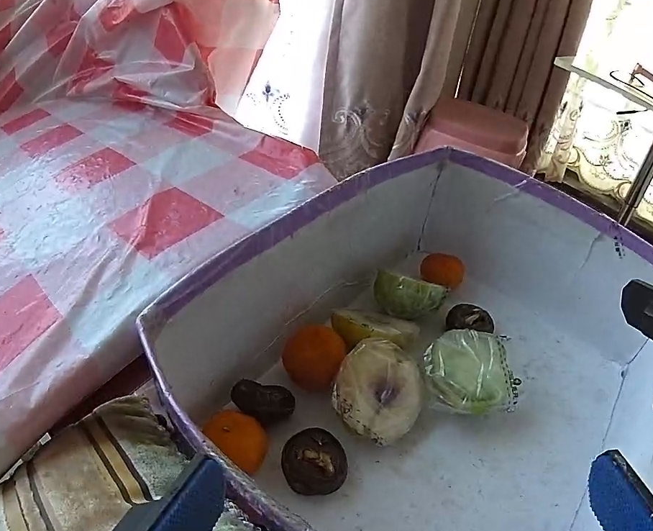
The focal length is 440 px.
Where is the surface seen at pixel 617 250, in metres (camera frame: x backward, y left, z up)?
(-0.310, -0.237, 0.021)

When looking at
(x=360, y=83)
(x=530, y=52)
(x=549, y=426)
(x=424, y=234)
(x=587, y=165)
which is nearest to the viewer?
(x=549, y=426)

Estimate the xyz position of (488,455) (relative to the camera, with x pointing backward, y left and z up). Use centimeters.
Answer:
(-26.3, -10.7, -12.7)

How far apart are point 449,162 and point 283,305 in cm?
19.4

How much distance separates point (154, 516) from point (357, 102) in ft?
3.718

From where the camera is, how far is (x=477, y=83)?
1.437 metres

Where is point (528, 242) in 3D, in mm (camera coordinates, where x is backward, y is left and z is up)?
(-362, -176, 24)

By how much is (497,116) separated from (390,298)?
1062 mm

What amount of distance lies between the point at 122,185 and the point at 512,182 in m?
0.308

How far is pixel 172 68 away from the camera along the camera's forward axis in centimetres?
36.6

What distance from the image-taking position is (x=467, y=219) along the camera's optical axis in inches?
15.35

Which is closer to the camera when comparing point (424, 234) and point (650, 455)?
point (650, 455)

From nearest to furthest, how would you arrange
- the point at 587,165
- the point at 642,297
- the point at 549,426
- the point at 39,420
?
1. the point at 642,297
2. the point at 39,420
3. the point at 549,426
4. the point at 587,165

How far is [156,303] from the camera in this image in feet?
0.639

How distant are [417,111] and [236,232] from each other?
3.182 feet

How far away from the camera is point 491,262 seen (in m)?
0.390

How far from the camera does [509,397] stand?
0.872ft

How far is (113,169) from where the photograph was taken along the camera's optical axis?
0.306 m

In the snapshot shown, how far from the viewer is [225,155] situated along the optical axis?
0.326 meters

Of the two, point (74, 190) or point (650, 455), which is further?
point (74, 190)

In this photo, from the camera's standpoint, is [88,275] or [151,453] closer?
[151,453]

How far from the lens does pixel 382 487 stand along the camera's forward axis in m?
0.244

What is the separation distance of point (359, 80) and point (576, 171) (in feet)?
3.681
